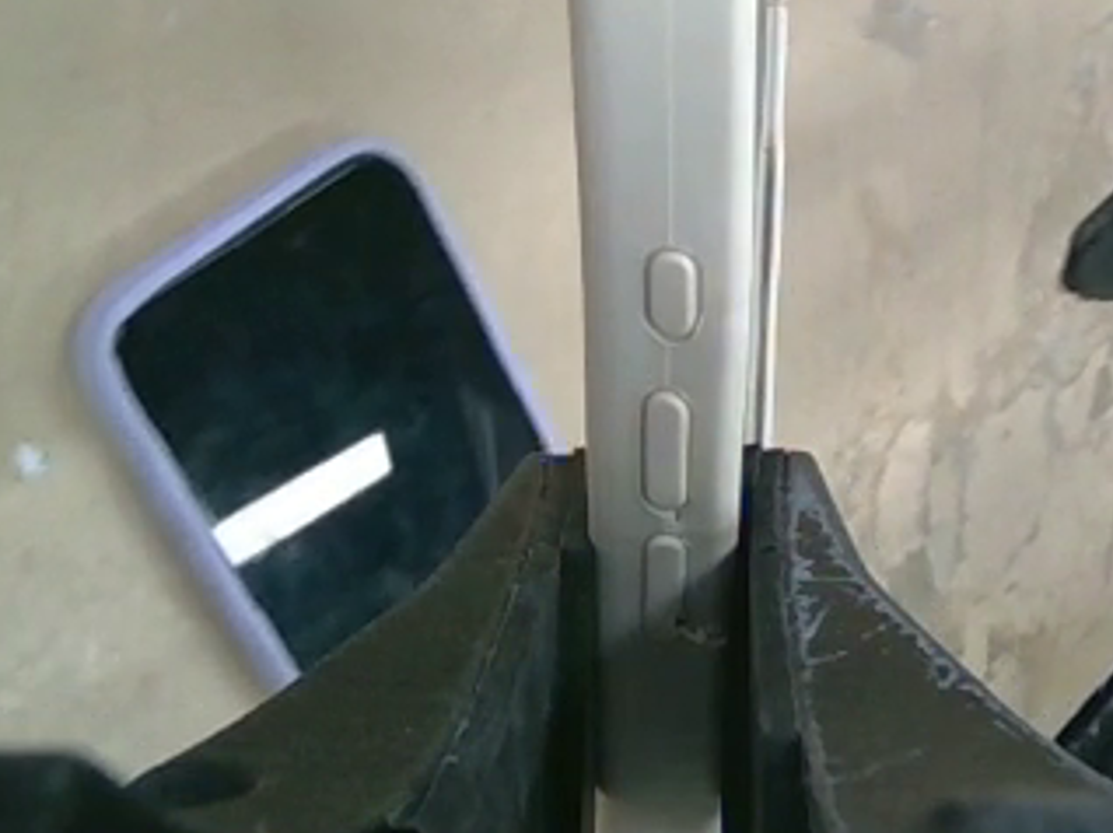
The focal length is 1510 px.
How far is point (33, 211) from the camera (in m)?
0.253
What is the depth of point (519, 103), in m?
0.334
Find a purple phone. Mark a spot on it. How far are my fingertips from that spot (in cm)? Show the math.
Where the fingertips would meet: pixel (678, 482), depth ≈ 14.8 cm
Purple phone: pixel (295, 372), depth ≈ 27.6 cm
Forward = object depth − fingertip depth = 27.6 − 14.8 = 12.8 cm
Right of the fingertips ≈ -7.7 cm
Down from the fingertips ≈ 0.2 cm
Distance = √(forward² + right² + down²) = √(12.8² + (-7.7)² + 0.2²) = 14.9 cm
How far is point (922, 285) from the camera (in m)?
0.450
